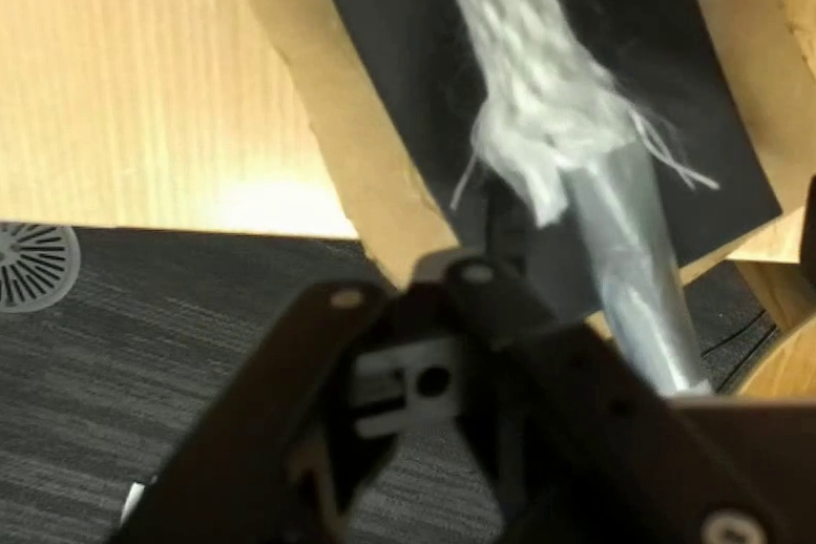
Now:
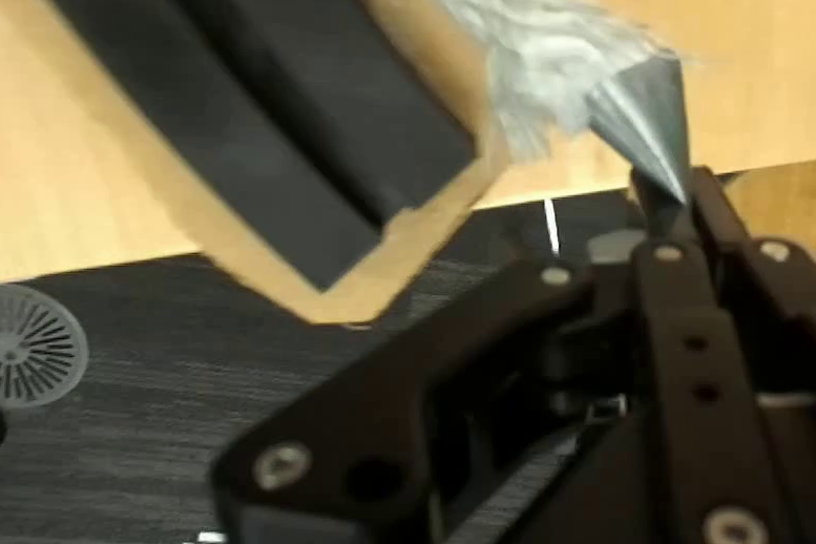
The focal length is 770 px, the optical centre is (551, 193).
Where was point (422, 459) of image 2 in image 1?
on the gripper
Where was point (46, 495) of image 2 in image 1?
[4, 406]
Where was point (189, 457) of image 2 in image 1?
[159, 397]
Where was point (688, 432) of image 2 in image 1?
on the gripper
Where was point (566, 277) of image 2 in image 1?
on the gripper
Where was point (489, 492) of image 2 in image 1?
on the gripper
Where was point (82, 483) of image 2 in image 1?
[44, 402]
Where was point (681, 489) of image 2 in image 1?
on the gripper
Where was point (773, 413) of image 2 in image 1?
on the gripper
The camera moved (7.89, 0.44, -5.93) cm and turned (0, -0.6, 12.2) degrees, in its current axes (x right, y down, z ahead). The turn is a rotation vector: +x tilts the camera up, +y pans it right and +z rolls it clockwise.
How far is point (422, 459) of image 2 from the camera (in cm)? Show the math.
Match in image 1: it moves with the camera, so can't triangulate
Estimated depth ≈ 8.5 cm
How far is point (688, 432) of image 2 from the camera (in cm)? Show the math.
Match in image 1: it moves with the camera, so can't triangulate
Estimated depth ≈ 7.9 cm
